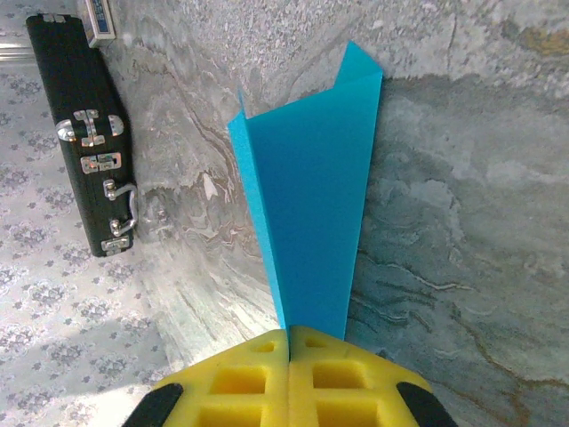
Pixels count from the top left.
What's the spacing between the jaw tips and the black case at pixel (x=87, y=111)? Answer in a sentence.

The gap between the jaw tips and the black case at pixel (x=87, y=111) is about 36.8 cm.

